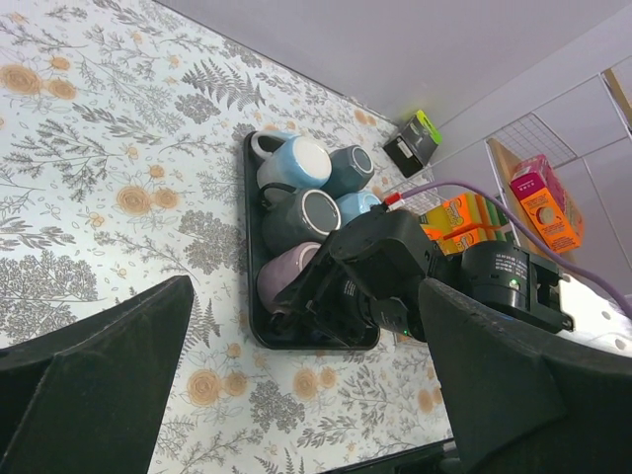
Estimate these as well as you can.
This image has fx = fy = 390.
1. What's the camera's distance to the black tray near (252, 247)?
21.8 inches.
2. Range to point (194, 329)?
18.1 inches.
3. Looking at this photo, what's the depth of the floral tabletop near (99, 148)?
18.4 inches.
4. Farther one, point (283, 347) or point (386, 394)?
Point (386, 394).
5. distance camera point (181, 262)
18.9 inches.
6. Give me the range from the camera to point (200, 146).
22.3 inches.
